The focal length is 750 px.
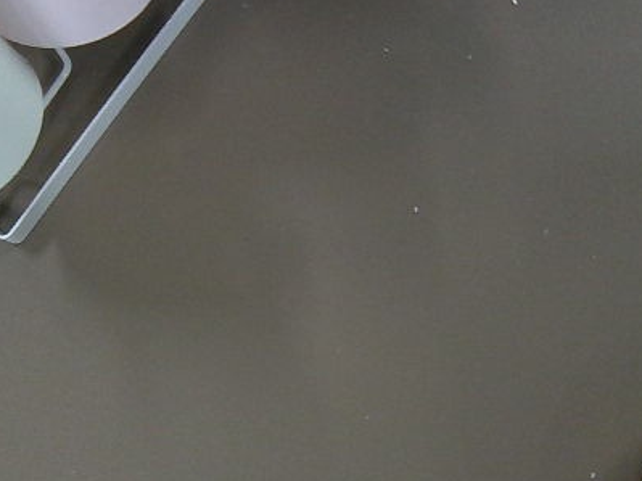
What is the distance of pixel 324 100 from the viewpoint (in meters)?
0.368

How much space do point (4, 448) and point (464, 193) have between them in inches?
9.73

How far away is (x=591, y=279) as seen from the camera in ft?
1.146

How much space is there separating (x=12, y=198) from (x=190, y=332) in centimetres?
10.9

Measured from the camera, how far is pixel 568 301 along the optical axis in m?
0.348

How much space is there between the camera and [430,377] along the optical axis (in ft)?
1.127

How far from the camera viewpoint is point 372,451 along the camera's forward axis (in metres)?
0.338

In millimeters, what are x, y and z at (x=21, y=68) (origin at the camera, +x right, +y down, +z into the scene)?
(-104, -60, 262)

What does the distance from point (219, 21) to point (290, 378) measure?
0.180 m

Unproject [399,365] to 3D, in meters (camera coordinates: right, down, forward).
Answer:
(0.036, 0.058, 0.345)

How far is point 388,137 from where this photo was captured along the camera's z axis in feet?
1.194

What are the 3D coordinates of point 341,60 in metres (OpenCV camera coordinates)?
(0.010, -0.088, 0.372)

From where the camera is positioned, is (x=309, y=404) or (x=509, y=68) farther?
(x=509, y=68)

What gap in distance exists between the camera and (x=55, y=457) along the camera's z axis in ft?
1.120

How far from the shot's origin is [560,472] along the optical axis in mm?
335

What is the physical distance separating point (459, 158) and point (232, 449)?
17.4 cm

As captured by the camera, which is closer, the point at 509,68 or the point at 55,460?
the point at 55,460

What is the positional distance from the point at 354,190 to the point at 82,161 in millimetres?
134

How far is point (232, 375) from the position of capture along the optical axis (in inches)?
13.62

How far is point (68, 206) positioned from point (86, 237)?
0.058 ft

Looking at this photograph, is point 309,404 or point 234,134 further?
point 234,134
